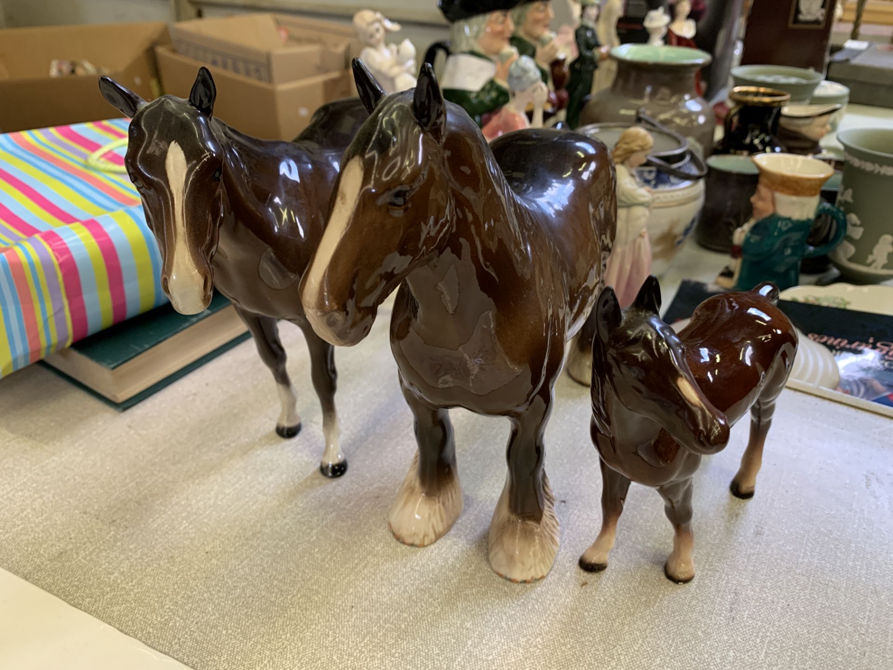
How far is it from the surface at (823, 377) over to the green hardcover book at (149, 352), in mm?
about 486 mm
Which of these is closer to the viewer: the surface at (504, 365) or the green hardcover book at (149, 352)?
the surface at (504, 365)
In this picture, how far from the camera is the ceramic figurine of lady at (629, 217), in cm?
about 67.7 cm
